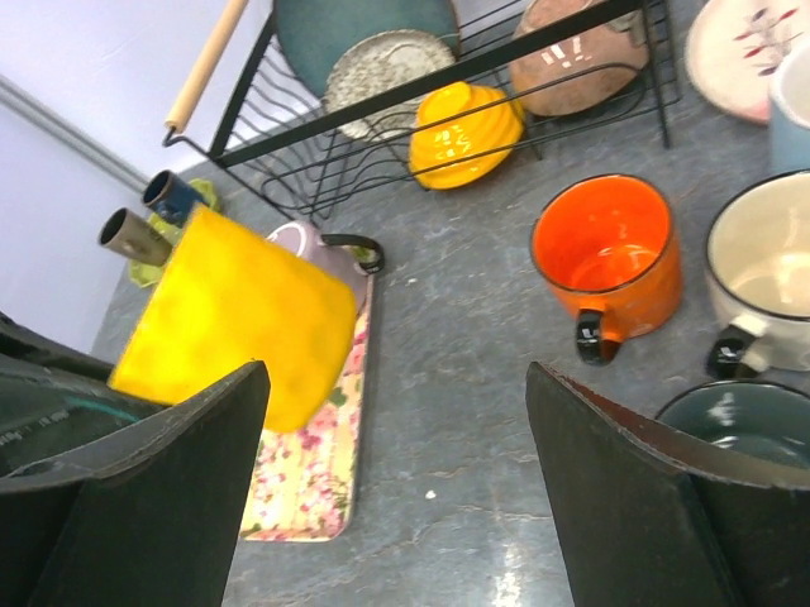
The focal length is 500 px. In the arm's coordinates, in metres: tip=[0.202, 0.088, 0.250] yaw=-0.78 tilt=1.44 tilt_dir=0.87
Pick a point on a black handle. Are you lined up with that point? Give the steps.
Black handle: at (598, 350)
Going straight down, the gripper lands at: (590, 497)
Gap right in the picture ≈ 0.034 m
Gap up in the picture ≈ 0.071 m
Picture right, in the arm's axes = (cos(yaw), sin(yaw)) = (cos(-0.78), sin(-0.78)) = (0.711, -0.703)
Picture up, in the arm's axes = (-sin(yaw), cos(yaw)) = (0.703, 0.711)
Move = gap right * picture right + gap up * picture up = 0.034 * (0.711, -0.703) + 0.071 * (0.703, 0.711) = (0.074, 0.027) m
Goal = tip + move = (0.202, 0.088) + (0.074, 0.027) = (0.276, 0.115) m
Distance to move = sqrt(0.074^2 + 0.027^2) = 0.079 m
Lined up (within 0.02 m)? 0.079 >= 0.02, so no
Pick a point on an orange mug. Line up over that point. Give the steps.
Orange mug: at (605, 252)
Going straight down, the gripper lands at: (590, 497)
Gap right in the picture ≈ 0.050 m
Gap up in the picture ≈ 0.170 m
Picture right, in the arm's axes = (cos(yaw), sin(yaw)) = (cos(-0.78), sin(-0.78)) = (0.711, -0.703)
Picture up, in the arm's axes = (-sin(yaw), cos(yaw)) = (0.703, 0.711)
Move = gap right * picture right + gap up * picture up = 0.050 * (0.711, -0.703) + 0.170 * (0.703, 0.711) = (0.155, 0.086) m
Goal = tip + move = (0.202, 0.088) + (0.155, 0.086) = (0.357, 0.174) m
Distance to move = sqrt(0.155^2 + 0.086^2) = 0.177 m
Lined up before moving (within 0.02 m)? 0.177 >= 0.02, so no
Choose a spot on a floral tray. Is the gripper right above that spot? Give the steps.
Floral tray: at (301, 486)
Going straight down, the gripper lands at: (590, 497)
Gap right in the picture ≈ -0.248 m
Gap up in the picture ≈ 0.035 m
Picture right, in the arm's axes = (cos(yaw), sin(yaw)) = (cos(-0.78), sin(-0.78)) = (0.711, -0.703)
Picture up, in the arm's axes = (-sin(yaw), cos(yaw)) = (0.703, 0.711)
Move = gap right * picture right + gap up * picture up = -0.248 * (0.711, -0.703) + 0.035 * (0.703, 0.711) = (-0.152, 0.199) m
Goal = tip + move = (0.202, 0.088) + (-0.152, 0.199) = (0.050, 0.287) m
Distance to move = sqrt((-0.152)^2 + 0.199^2) = 0.250 m
Lined up (within 0.02 m)? 0.250 >= 0.02, so no
